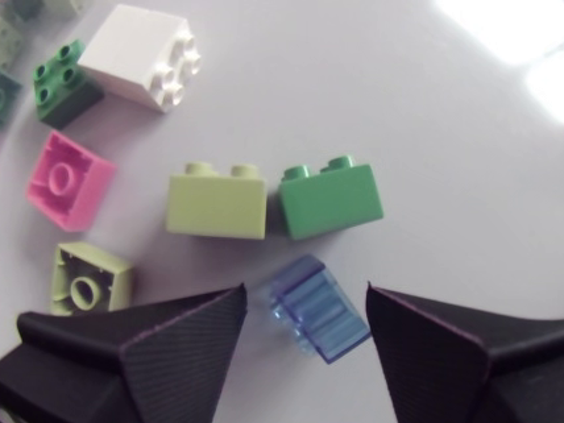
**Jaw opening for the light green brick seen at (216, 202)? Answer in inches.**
0.8 inches

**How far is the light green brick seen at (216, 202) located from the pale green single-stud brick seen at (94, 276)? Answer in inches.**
2.4 inches

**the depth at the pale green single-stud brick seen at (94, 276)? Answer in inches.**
3.7 inches

